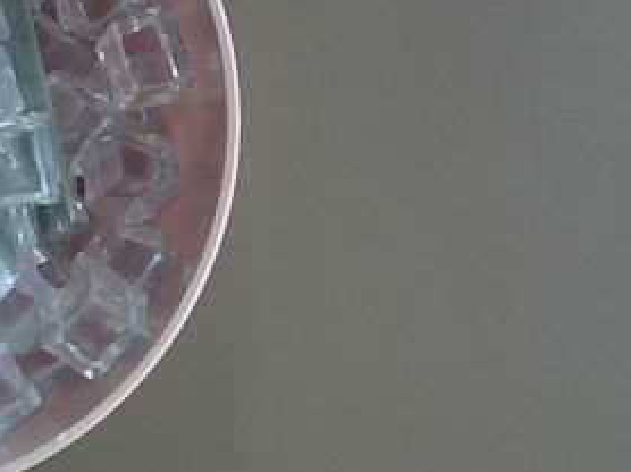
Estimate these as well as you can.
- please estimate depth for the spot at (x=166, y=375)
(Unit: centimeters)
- Looks like 36.1 cm.
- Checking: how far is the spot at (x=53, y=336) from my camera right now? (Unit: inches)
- Somewhere near 11.2 in.
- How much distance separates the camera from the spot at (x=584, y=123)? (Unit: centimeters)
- It's about 37.3 cm away.
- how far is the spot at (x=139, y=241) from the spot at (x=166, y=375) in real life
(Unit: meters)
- I'd say 0.078 m.
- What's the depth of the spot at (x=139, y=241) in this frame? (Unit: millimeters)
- 299 mm, roughly.
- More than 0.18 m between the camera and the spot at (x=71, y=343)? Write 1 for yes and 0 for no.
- 1
